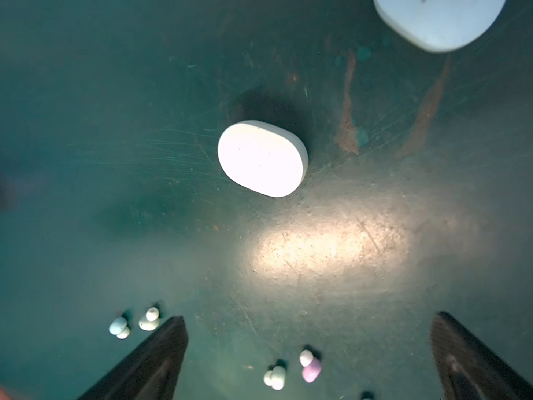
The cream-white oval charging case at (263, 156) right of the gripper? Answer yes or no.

no

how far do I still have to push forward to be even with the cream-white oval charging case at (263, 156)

8.6 cm

